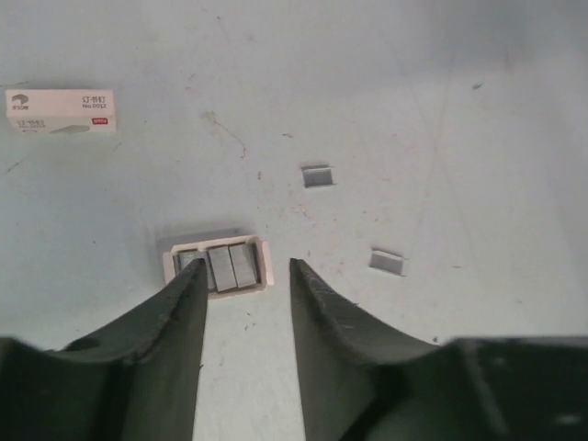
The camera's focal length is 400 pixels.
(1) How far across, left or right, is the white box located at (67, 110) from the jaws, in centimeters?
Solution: 9.9 centimeters to the left.
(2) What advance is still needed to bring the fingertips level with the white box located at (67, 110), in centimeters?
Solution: 10.2 centimeters.
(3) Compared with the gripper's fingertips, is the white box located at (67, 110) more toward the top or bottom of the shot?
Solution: Top.
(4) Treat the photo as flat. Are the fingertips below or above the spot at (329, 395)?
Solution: Above.
